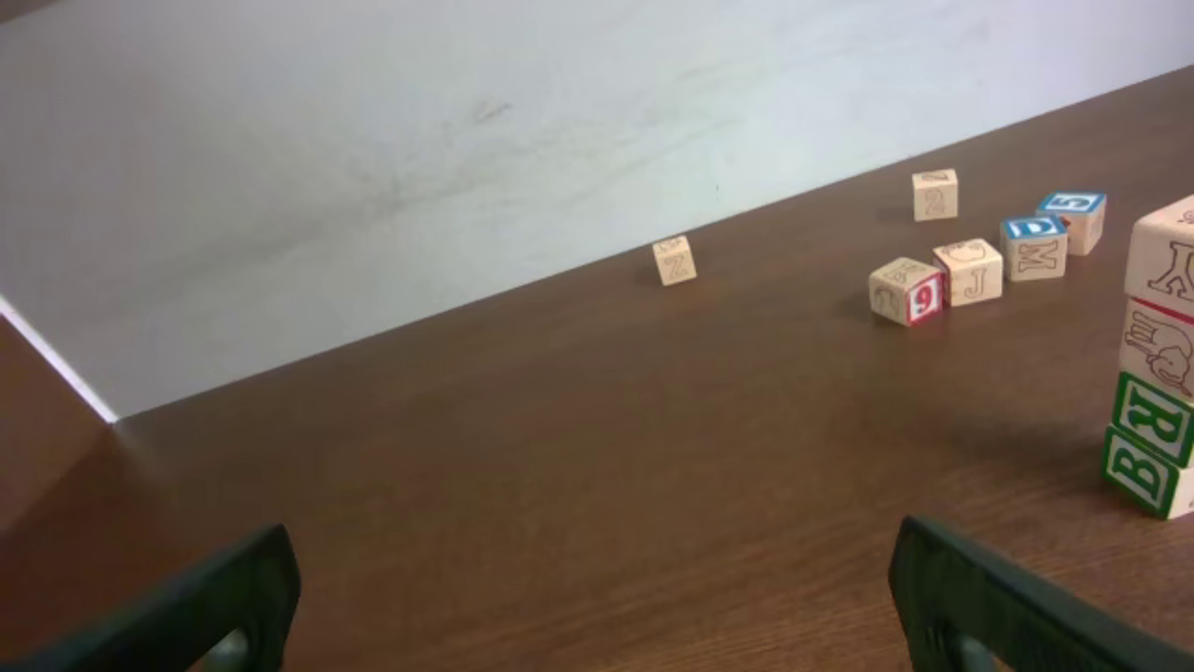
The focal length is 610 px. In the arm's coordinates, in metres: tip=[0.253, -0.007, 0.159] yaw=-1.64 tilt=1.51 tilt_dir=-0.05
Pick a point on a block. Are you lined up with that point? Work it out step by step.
Block: pixel (967, 260)
Going straight down, the gripper lands: below the picture
Gap right in the picture ≈ 0.195 m
Gap up in the picture ≈ 0.277 m
Picture right, in the arm's axes = (cos(yaw), sin(yaw)) = (cos(-1.64), sin(-1.64)) = (-0.069, -0.998)
Picture up, in the arm's axes = (-sin(yaw), cos(yaw)) = (0.998, -0.069)
Move = gap right × picture right + gap up × picture up = 0.195 × (-0.069, -0.998) + 0.277 × (0.998, -0.069) = (0.263, -0.214) m
New position = tip + move = (0.253, -0.007) + (0.263, -0.214) = (0.516, -0.221) m
Length of the move = √(0.263² + (-0.214)²) = 0.339 m
Lined up (within 0.02 m)? 0.339 ≥ 0.02, so no
